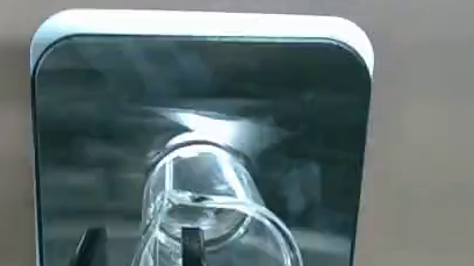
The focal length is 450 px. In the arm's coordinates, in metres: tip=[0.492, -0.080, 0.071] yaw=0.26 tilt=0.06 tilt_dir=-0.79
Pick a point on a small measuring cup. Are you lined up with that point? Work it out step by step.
Small measuring cup: at (206, 215)
Where the gripper would land: (147, 235)
Offset right in the picture ~ 0.022 m
Offset up in the picture ~ 0.005 m
Picture right, in the arm's axes = (cos(yaw), sin(yaw)) = (cos(0.26), sin(0.26)) = (0.966, 0.257)
Picture up, in the arm's axes = (-sin(yaw), cos(yaw)) = (-0.257, 0.966)
Move = offset right * picture right + offset up * picture up = 0.022 * (0.966, 0.257) + 0.005 * (-0.257, 0.966) = (0.020, 0.010) m
New position = tip + move = (0.492, -0.080) + (0.020, 0.010) = (0.512, -0.070) m
Distance to move = sqrt(0.020**2 + 0.010**2) = 0.022 m
Lined up (within 0.02 m)? 0.022 >= 0.02, so no
